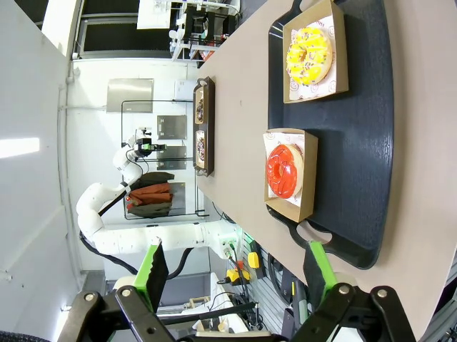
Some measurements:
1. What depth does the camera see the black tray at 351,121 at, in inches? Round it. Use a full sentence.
Measured from the camera, the black tray at 351,121 is 13 inches away.
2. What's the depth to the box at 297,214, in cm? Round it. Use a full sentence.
The box at 297,214 lies at roughly 41 centimetres from the camera.
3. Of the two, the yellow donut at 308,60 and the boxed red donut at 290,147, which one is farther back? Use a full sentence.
Of the pair the yellow donut at 308,60 and the boxed red donut at 290,147, the one farther out is the boxed red donut.
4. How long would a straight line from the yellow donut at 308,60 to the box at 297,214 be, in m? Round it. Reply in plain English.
Straight-line distance, the yellow donut at 308,60 to the box at 297,214: 0.24 metres.
